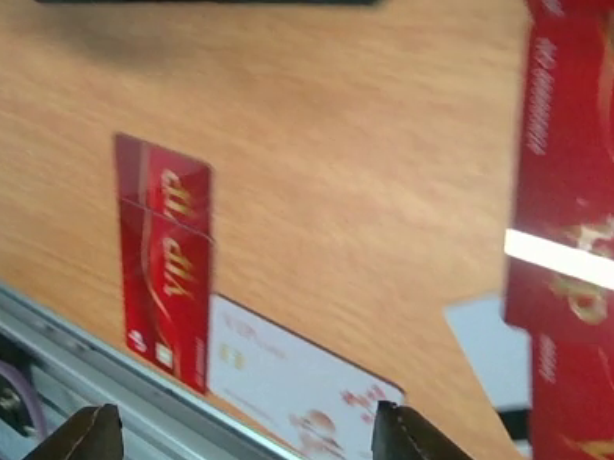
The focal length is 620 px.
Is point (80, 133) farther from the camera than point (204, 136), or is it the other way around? point (80, 133)
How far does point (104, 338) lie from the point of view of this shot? 12.4 inches
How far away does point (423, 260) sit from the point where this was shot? 7.6 inches
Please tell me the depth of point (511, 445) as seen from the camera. 7.9 inches
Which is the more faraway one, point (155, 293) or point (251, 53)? point (155, 293)
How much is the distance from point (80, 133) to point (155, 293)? 3.1 inches
